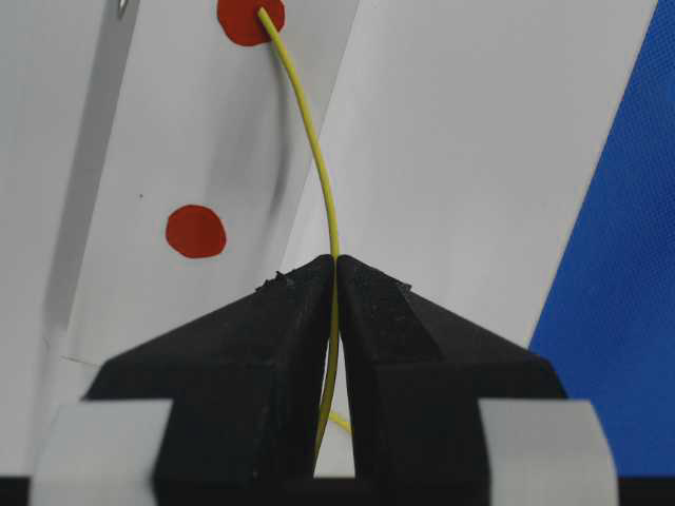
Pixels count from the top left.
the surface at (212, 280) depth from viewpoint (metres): 0.19
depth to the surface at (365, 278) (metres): 0.13
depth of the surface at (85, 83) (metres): 0.19
